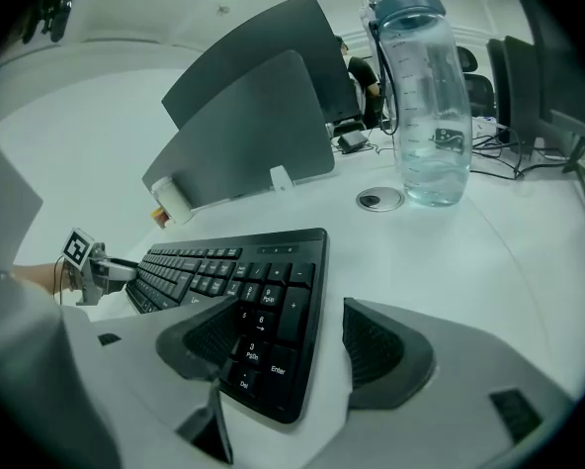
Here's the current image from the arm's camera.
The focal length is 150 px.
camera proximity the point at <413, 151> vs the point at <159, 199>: point at <413, 151>
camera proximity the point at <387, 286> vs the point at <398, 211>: point at <387, 286>
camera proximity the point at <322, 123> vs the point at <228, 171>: point at <322, 123>
